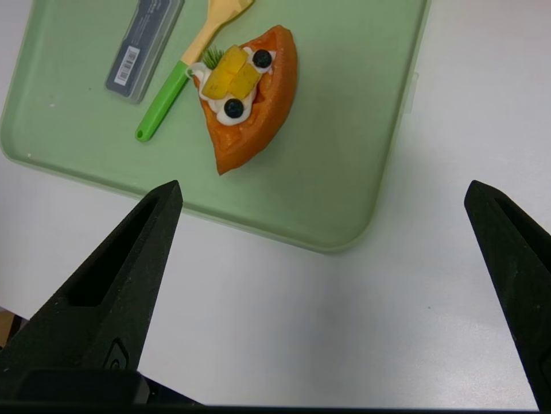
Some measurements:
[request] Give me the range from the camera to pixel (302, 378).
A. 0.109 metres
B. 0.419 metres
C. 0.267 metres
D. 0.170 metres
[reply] C
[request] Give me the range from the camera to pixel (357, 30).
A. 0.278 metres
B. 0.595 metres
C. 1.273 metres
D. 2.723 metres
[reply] A
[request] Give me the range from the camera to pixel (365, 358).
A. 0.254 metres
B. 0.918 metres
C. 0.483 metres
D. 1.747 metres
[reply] A
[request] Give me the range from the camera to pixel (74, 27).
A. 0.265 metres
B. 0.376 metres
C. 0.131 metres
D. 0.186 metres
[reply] B
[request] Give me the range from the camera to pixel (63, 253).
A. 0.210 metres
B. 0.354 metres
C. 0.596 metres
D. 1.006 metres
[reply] B
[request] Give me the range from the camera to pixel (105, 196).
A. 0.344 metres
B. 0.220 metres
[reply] A
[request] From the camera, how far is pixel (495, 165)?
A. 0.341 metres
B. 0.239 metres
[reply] B
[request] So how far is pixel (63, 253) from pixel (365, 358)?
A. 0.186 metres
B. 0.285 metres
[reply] B
